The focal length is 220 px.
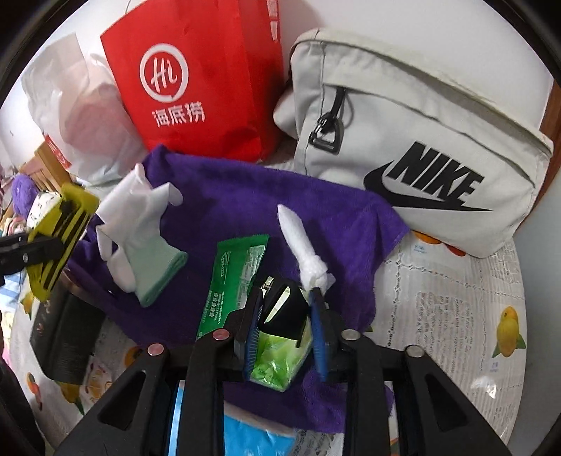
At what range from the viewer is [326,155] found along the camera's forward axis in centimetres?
19.6

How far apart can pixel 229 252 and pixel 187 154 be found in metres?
0.187

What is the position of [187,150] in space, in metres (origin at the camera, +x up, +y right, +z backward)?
(0.130, -0.145, -0.276)

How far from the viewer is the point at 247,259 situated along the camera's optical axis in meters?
0.184

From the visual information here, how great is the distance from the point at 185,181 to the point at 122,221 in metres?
0.114

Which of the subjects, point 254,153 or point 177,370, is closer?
point 177,370

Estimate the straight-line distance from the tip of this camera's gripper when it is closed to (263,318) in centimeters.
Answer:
2.4

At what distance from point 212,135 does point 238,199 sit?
0.096m

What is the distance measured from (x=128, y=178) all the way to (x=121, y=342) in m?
0.197

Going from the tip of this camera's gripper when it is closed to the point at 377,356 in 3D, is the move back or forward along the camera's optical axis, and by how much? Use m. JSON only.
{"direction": "back", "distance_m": 0.065}

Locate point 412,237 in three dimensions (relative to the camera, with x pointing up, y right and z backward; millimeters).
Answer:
(1, 142, -210)

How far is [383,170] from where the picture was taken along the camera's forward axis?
0.173 m

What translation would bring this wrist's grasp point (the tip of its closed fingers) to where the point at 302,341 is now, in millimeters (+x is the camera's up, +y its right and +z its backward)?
(-34, 11, -6)

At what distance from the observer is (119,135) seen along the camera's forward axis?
26.1 centimetres

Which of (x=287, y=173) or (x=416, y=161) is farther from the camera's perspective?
(x=287, y=173)

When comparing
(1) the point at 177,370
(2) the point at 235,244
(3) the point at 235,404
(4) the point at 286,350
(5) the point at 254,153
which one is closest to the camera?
(1) the point at 177,370

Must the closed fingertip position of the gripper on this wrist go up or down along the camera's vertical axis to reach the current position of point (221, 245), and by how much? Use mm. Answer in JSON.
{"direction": "up", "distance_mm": 30}

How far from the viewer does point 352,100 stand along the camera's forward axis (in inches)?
6.11

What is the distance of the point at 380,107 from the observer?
0.145 meters

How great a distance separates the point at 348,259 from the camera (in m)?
0.176

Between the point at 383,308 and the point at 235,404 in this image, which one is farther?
the point at 383,308

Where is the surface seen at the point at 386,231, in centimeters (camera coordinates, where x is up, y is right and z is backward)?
(0.6, 9.0, -17.6)

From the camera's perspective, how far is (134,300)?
180 millimetres

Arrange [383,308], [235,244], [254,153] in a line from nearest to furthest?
1. [383,308]
2. [235,244]
3. [254,153]

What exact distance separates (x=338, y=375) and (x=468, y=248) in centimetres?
23.0

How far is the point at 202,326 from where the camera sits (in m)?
0.154

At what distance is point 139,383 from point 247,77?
25.5cm
